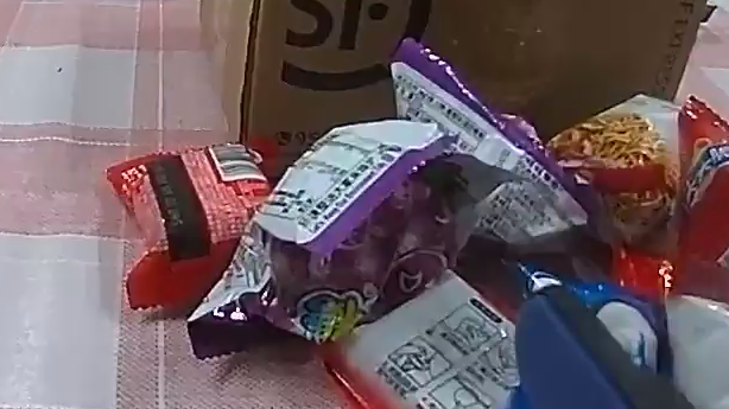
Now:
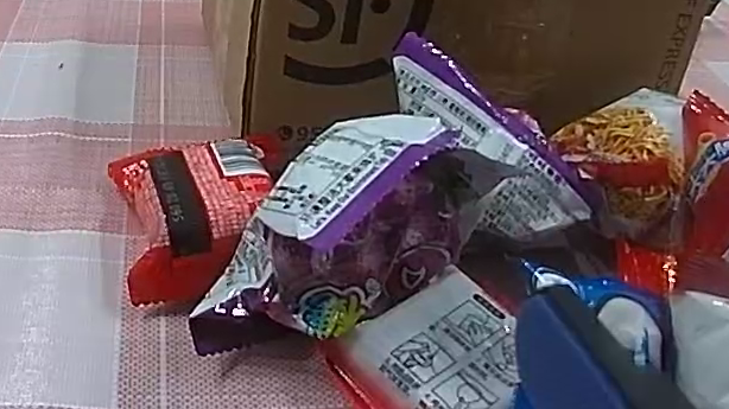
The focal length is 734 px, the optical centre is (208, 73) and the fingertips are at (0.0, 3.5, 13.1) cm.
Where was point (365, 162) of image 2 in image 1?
[363, 167]
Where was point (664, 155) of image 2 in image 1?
[660, 161]
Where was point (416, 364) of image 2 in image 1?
[413, 368]
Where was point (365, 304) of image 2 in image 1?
[362, 308]
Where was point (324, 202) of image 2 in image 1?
[322, 206]
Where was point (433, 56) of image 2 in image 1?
[431, 62]
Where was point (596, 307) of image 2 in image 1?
[594, 310]
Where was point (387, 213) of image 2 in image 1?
[385, 218]
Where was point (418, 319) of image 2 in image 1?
[415, 323]
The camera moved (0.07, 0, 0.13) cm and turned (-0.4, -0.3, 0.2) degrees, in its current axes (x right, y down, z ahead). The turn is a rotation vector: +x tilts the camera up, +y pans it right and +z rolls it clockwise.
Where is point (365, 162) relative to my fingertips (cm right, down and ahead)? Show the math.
Same point in image 1: (363, 167)
Lens distortion: small
Corrected for the turn = (363, 167) rotated by (0.4, 0.3, -0.2) degrees = (367, 161)
Parallax in x = 367 − 365 = 2 px, too small to triangulate
Depth by eye ≈ 17.8 cm
Right of the camera = (x − centre x) × depth ÷ focal length = (365 − 208) × 17.8 ÷ 734 = 3.8 cm
Down from the camera = (y − centre y) × depth ÷ focal length = (162 − 73) × 17.8 ÷ 734 = 2.2 cm
Offset = (right, down, depth) − fingertips = (3.8, 2.2, 17.8) − (0.0, 3.5, 13.1) = (3.8, -1.3, 4.7) cm
Would closing now pinch that exact spot? no
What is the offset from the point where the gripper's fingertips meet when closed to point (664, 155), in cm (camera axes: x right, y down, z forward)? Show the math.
Same point in image 1: (660, 161)
Lens distortion: too large to triangulate
Depth by eye ≈ 21.2 cm
Right of the camera ≈ 15.4 cm
Down from the camera ≈ 2.8 cm
Offset = (right, down, depth) − fingertips = (15.4, 2.8, 21.2) − (0.0, 3.5, 13.1) = (15.4, -0.7, 8.1) cm
Would closing now pinch that exact spot? no
